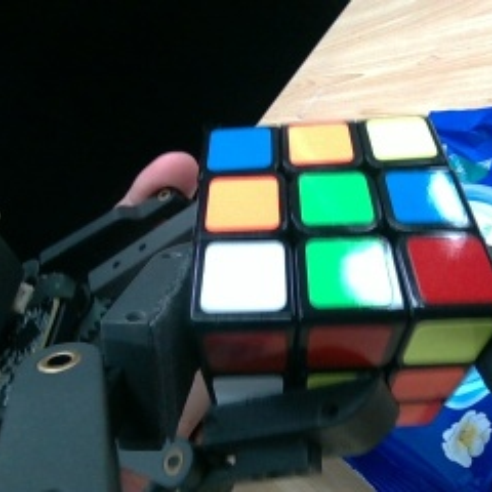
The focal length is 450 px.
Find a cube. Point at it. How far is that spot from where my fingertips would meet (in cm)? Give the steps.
Where the fingertips would meet: at (331, 279), depth ≈ 11.2 cm
Cube: at (345, 247), depth ≈ 7.9 cm
Forward = object depth - fingertip depth = 7.9 - 11.2 = -3.3 cm
Right of the fingertips ≈ 0.0 cm
Down from the fingertips ≈ -0.8 cm
Distance = √(forward² + right² + down²) = √((-3.3)² + 0.0² + (-0.8)²) = 3.4 cm
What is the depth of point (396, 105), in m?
0.355
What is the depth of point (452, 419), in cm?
16.5
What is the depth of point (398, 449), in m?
0.158
